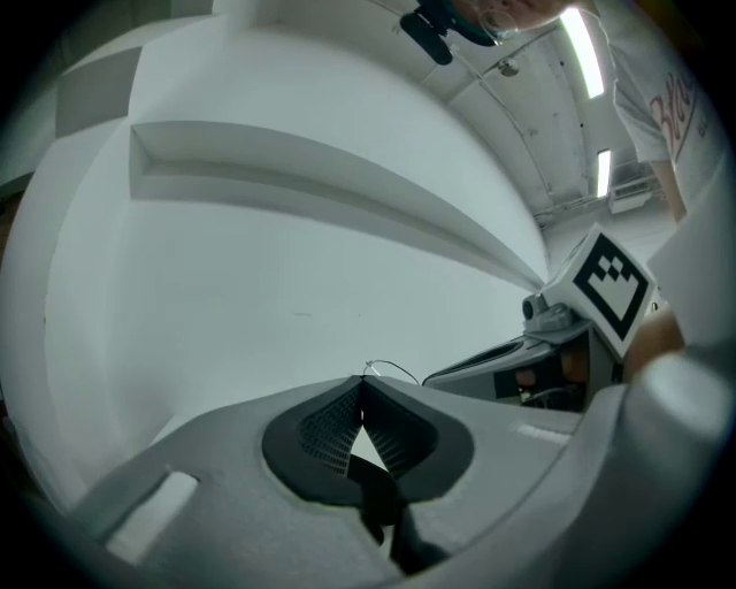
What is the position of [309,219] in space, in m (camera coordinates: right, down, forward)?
(-0.172, -0.218, 0.480)

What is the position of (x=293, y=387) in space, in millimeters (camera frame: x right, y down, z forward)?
(-192, 247, 398)

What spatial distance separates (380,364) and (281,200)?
58.8 cm

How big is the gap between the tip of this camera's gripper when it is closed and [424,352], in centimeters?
60.7

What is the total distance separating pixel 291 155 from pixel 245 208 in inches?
7.63

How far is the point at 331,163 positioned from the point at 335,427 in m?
0.57

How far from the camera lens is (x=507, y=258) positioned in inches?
44.84

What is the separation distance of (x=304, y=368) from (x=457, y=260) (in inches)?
33.53

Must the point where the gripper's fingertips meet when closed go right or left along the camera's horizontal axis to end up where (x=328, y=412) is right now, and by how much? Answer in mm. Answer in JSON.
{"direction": "left", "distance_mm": 26}

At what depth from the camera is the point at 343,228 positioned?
0.53 metres

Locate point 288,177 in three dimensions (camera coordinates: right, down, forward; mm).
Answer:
(-248, -358, 455)

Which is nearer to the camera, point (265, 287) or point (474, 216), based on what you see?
point (265, 287)

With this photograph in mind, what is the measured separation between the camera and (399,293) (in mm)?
614

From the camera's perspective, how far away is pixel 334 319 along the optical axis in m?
0.48

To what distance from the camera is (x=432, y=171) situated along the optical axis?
1.938ft

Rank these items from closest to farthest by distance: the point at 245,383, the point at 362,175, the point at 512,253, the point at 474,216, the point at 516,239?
1. the point at 245,383
2. the point at 362,175
3. the point at 474,216
4. the point at 512,253
5. the point at 516,239

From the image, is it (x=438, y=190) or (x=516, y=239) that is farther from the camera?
(x=516, y=239)

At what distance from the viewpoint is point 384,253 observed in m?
0.60

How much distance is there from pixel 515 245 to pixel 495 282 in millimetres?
371

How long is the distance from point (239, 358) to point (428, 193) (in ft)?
2.50

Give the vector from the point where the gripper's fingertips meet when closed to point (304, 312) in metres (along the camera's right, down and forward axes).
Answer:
(-0.177, 0.000, 0.333)

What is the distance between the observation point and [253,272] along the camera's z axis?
0.39 metres

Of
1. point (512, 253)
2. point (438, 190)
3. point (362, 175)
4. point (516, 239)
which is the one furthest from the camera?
point (516, 239)

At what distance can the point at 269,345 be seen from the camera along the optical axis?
0.39 metres

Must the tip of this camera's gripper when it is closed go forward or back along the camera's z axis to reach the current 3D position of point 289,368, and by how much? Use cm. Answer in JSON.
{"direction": "forward", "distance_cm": 29.2}

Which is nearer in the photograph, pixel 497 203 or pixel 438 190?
pixel 438 190

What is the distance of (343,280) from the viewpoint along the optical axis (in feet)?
1.68
